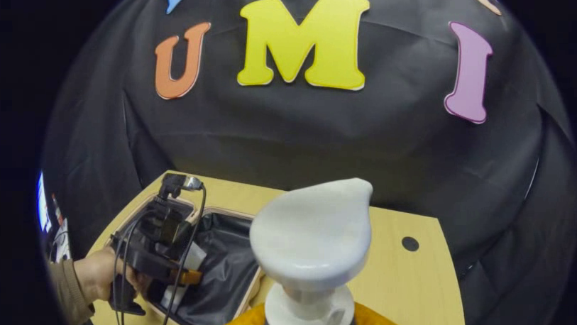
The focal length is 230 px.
**Question:** Please report the distance between the lens and the yellow wooden table at 414,296.
[1] 23.5 cm
[2] 35.2 cm
[3] 79.4 cm
[4] 52.9 cm
**Answer:** 2

**Question:** Depth of the spot at pixel 413,306 from the viewer?
[1] 15.8 cm
[2] 139.9 cm
[3] 67.7 cm
[4] 32.7 cm
**Answer:** 4

**Question:** Along the viewing direction, how far away is the white pump bottle at 311,253?
[1] 13.1 cm
[2] 6.4 cm
**Answer:** 2

